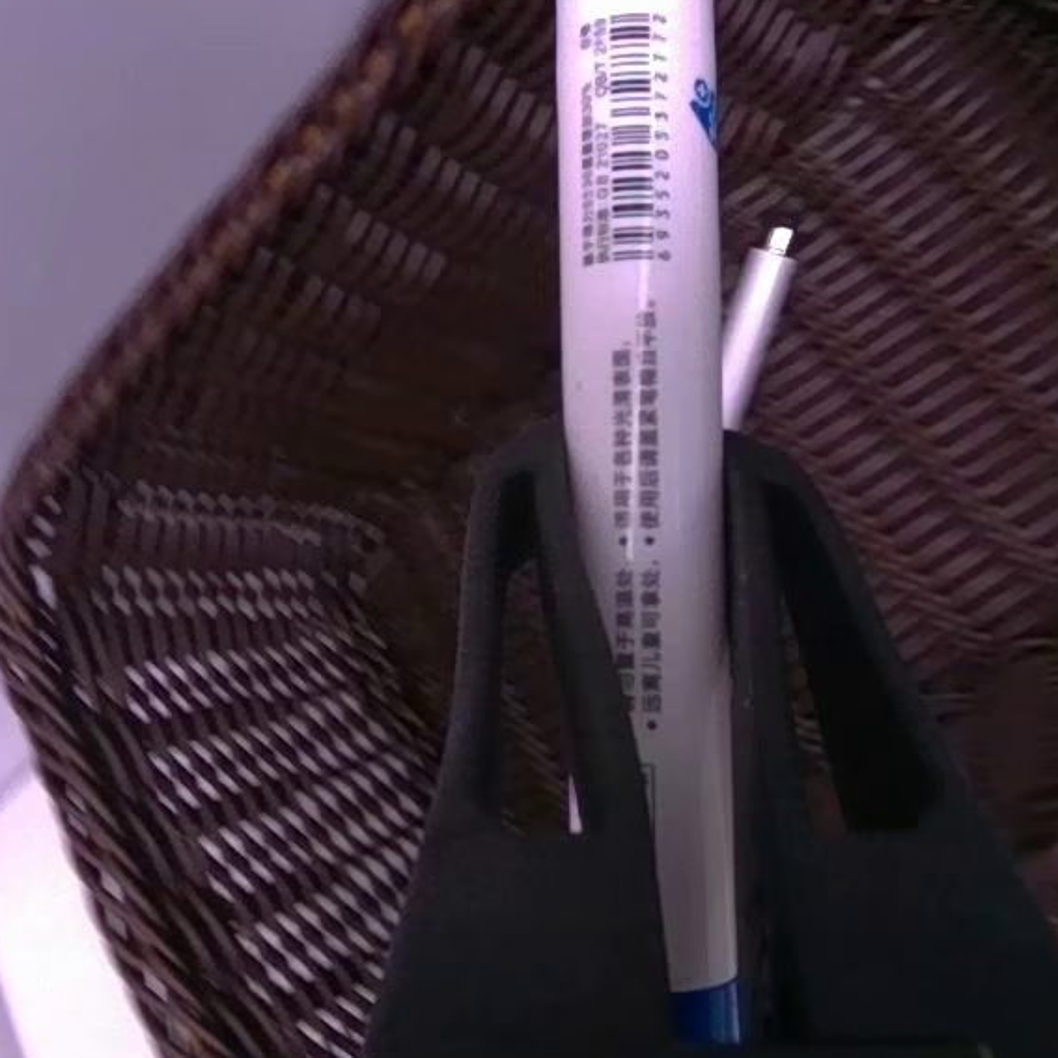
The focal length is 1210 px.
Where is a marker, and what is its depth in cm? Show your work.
Position in the image: (640, 295)
Endpoints: (572, 477), (723, 473)
Size in the image = √((723 − 572)² + (477 − 473)²) = 151 px
True size ≈ 1.4 cm
Distance = focal length × true size ÷ size in the image = 1210 × 1.4 ÷ 151 = 11.2 cm
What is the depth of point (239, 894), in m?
0.278
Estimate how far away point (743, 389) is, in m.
0.275
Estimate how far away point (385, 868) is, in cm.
30.3
